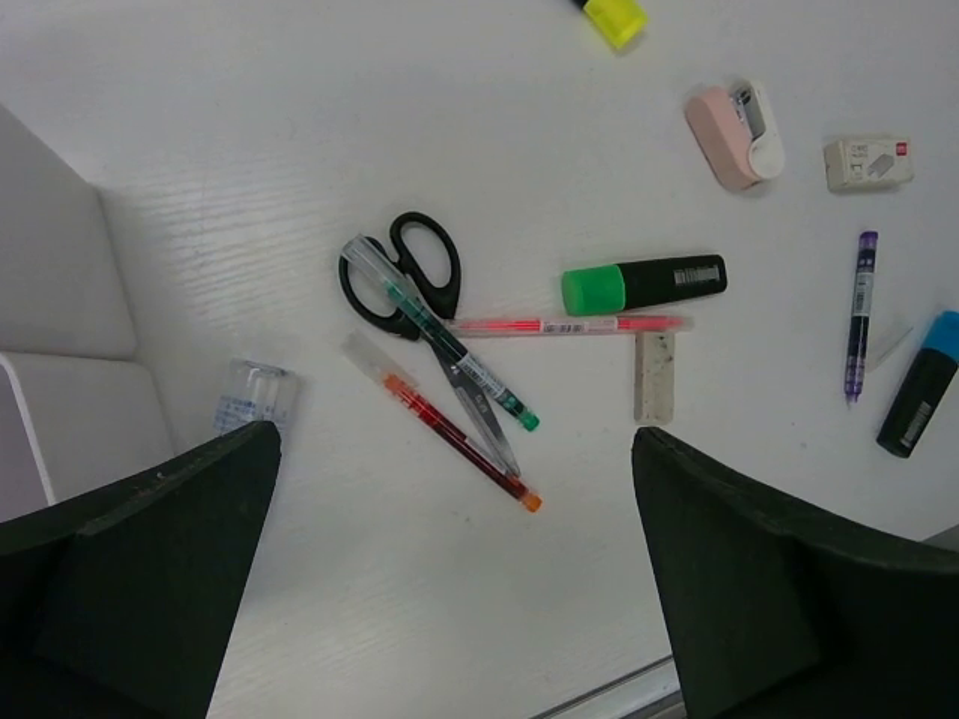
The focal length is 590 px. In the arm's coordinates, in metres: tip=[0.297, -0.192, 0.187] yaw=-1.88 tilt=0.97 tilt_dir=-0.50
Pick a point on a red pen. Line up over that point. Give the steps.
Red pen: pixel (457, 435)
Spot straight below the gripper: (378, 419)
Error right in the picture ≈ 0.042 m
Error up in the picture ≈ -0.009 m
Picture right, in the arm's axes = (cos(yaw), sin(yaw)) = (cos(-1.88), sin(-1.88)) = (-0.304, -0.953)
Picture up, in the arm's axes = (-sin(yaw), cos(yaw)) = (0.953, -0.304)
Move = error right × picture right + error up × picture up = 0.042 × (-0.304, -0.953) + (-0.009) × (0.953, -0.304) = (-0.021, -0.037) m
Goal = tip + move = (0.297, -0.192) + (-0.021, -0.037) = (0.276, -0.229) m
Distance to move = √((-0.021)² + (-0.037)²) = 0.043 m
Lined up before the move (within 0.02 m)? 0.043 ≥ 0.02, so no
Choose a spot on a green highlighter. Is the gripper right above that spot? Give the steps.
Green highlighter: pixel (645, 282)
Spot straight below the gripper: (378, 419)
Error right in the picture ≈ 0.147 m
Error up in the picture ≈ 0.078 m
Picture right, in the arm's axes = (cos(yaw), sin(yaw)) = (cos(-1.88), sin(-1.88)) = (-0.304, -0.953)
Picture up, in the arm's axes = (-sin(yaw), cos(yaw)) = (0.953, -0.304)
Move = error right × picture right + error up × picture up = 0.147 × (-0.304, -0.953) + 0.078 × (0.953, -0.304) = (0.030, -0.164) m
Goal = tip + move = (0.297, -0.192) + (0.030, -0.164) = (0.327, -0.356) m
Distance to move = √(0.030² + (-0.164)²) = 0.167 m
Lined up (within 0.02 m)? 0.167 ≥ 0.02, so no
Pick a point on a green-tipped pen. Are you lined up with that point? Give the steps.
Green-tipped pen: pixel (477, 373)
Spot straight below the gripper: (378, 419)
Error right in the picture ≈ 0.053 m
Error up in the picture ≈ 0.025 m
Picture right, in the arm's axes = (cos(yaw), sin(yaw)) = (cos(-1.88), sin(-1.88)) = (-0.304, -0.953)
Picture up, in the arm's axes = (-sin(yaw), cos(yaw)) = (0.953, -0.304)
Move = error right × picture right + error up × picture up = 0.053 × (-0.304, -0.953) + 0.025 × (0.953, -0.304) = (0.008, -0.058) m
Goal = tip + move = (0.297, -0.192) + (0.008, -0.058) = (0.305, -0.250) m
Distance to move = √(0.008² + (-0.058)²) = 0.059 m
Lined up (within 0.02 m)? 0.059 ≥ 0.02, so no
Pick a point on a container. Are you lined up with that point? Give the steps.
Container: pixel (60, 300)
Spot straight below the gripper: (378, 419)
Error right in the picture ≈ -0.122 m
Error up in the picture ≈ 0.045 m
Picture right, in the arm's axes = (cos(yaw), sin(yaw)) = (cos(-1.88), sin(-1.88)) = (-0.304, -0.953)
Picture up, in the arm's axes = (-sin(yaw), cos(yaw)) = (0.953, -0.304)
Move = error right × picture right + error up × picture up = -0.122 × (-0.304, -0.953) + 0.045 × (0.953, -0.304) = (0.080, 0.103) m
Goal = tip + move = (0.297, -0.192) + (0.080, 0.103) = (0.377, -0.089) m
Distance to move = √(0.080² + 0.103²) = 0.130 m
Lined up (within 0.02 m)? 0.130 ≥ 0.02, so no
